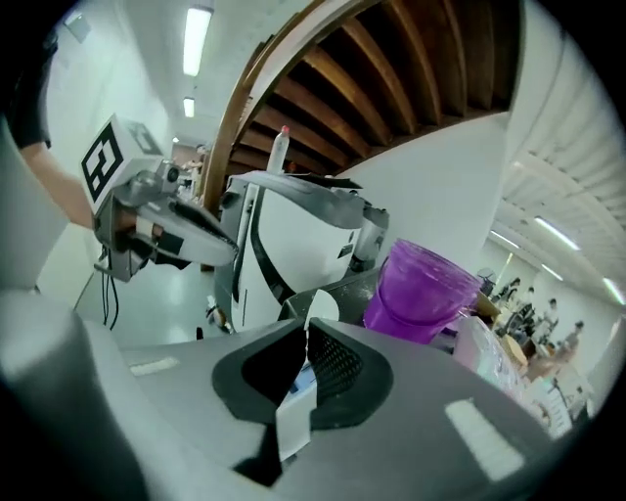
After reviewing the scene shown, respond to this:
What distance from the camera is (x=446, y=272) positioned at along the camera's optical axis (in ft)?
0.472

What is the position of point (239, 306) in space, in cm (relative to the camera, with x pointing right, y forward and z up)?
(-35.0, 65.6, -29.4)

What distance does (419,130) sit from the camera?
1003 mm

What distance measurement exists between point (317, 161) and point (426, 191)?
1.246 m

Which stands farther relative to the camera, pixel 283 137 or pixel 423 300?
pixel 283 137

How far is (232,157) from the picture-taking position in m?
1.234

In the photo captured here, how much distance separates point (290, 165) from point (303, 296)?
1465 mm

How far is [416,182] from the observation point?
116.5 centimetres

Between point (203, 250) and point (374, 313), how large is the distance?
269 millimetres

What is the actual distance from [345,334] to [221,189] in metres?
1.483

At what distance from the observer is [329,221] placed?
1.521ft

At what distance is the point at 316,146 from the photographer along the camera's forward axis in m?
1.297

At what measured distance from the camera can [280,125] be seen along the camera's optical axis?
39.13 inches

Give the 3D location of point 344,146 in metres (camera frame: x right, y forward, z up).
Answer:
(0.352, 1.338, 1.038)

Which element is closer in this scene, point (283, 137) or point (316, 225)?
point (316, 225)

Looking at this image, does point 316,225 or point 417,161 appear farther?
point 417,161

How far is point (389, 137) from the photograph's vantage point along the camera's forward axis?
1.189m
